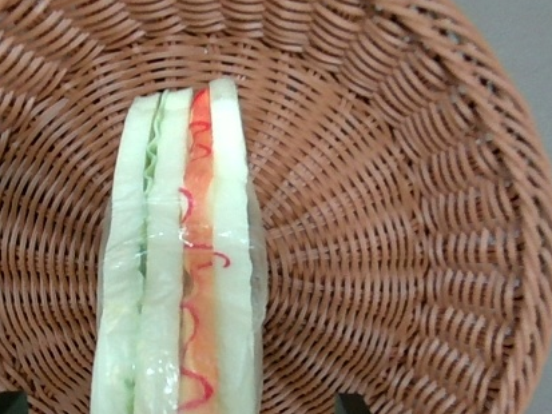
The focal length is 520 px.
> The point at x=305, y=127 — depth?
about 24.1 centimetres
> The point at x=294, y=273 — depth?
about 24.9 centimetres
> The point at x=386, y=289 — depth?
about 25.4 centimetres
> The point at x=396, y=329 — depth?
about 26.0 centimetres
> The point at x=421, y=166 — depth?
about 24.6 centimetres
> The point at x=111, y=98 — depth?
about 23.5 centimetres
